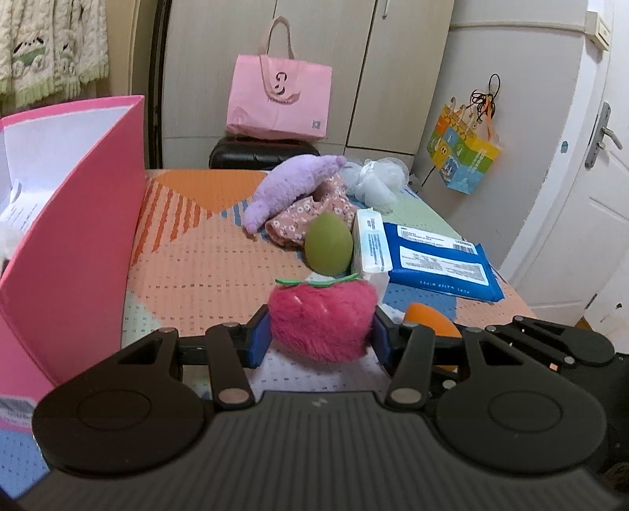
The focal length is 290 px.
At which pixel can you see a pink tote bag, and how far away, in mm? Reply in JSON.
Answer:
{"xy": [282, 98], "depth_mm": 814}

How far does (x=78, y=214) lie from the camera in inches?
3.72

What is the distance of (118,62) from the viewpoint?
73.6cm

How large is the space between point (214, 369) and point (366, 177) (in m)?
0.30

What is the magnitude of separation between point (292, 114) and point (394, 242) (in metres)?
0.70

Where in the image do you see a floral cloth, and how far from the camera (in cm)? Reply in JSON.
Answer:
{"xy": [302, 219], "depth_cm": 24.4}

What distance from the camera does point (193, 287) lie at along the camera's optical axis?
0.20 m

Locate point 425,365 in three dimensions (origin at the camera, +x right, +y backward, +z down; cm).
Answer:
(3.1, -7.4, 3.5)

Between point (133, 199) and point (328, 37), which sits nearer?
point (133, 199)

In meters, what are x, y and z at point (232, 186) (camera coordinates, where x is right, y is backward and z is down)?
(-0.102, -0.336, -0.067)

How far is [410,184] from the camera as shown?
1.20m

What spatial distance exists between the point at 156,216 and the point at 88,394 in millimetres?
241

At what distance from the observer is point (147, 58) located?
33.06 inches

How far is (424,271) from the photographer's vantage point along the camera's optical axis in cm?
23.8

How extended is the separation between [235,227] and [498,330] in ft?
0.77

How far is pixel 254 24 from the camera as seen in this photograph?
2.421ft

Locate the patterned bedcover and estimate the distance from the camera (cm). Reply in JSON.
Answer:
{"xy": [203, 252], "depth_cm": 22.9}

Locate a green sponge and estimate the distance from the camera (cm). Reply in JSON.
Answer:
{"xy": [328, 246], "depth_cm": 22.2}

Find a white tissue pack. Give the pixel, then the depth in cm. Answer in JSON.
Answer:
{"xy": [369, 247], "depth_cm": 21.0}

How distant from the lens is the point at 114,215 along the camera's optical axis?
0.16 meters

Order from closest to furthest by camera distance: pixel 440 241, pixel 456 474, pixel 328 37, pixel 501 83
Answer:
1. pixel 456 474
2. pixel 440 241
3. pixel 501 83
4. pixel 328 37

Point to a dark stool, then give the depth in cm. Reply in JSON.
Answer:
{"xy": [263, 154], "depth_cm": 82.7}

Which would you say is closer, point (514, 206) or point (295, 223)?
point (295, 223)
